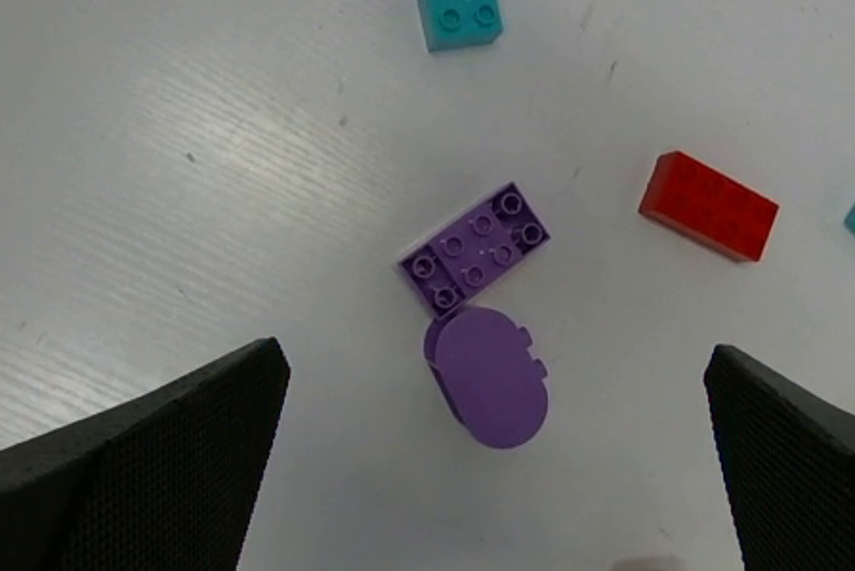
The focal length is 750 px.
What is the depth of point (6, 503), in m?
0.071
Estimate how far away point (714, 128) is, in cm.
38.0
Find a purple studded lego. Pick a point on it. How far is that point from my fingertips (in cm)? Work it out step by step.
Where the fingertips would meet: pixel (492, 353), depth ≈ 14.9 cm
Purple studded lego: pixel (500, 230), depth ≈ 32.8 cm
Forward = object depth − fingertip depth = 32.8 − 14.9 = 17.9 cm
Right of the fingertips ≈ -0.3 cm
Down from the fingertips ≈ -3.3 cm
Straight-line distance = √(forward² + right² + down²) = √(17.9² + (-0.3)² + (-3.3)²) = 18.2 cm
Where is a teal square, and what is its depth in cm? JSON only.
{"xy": [458, 6], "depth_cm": 32.3}
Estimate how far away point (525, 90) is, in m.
0.351
